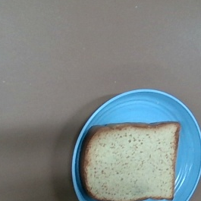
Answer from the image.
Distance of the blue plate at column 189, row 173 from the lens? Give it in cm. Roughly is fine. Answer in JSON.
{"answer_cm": 43}
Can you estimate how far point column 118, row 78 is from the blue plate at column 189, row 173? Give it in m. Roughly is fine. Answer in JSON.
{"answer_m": 0.18}
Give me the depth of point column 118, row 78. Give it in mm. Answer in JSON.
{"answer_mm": 400}
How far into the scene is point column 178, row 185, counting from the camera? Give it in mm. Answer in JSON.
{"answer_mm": 426}
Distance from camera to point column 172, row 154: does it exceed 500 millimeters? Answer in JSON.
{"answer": false}
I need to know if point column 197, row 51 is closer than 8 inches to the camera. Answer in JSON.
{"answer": false}
